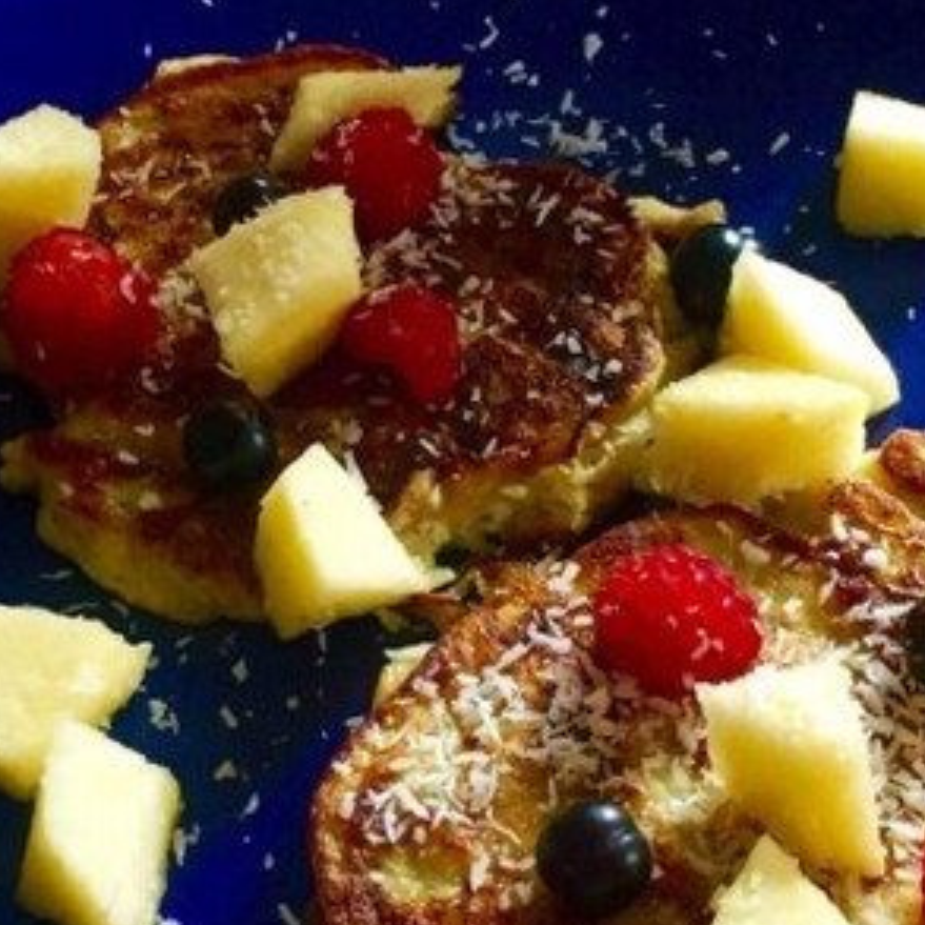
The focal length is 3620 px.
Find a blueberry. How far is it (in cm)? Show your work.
Location: (595, 857)
Endpoints: (576, 803), (614, 913)
Apparent size = √((614 - 576)² + (913 - 803)²) = 116 px
Real size ≈ 1.4 cm
Depth = focal length × real size / apparent size = 3620 × 1.4 / 116 = 43.7 cm
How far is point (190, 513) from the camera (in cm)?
48.1
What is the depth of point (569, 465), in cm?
48.6
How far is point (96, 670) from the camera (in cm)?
46.2
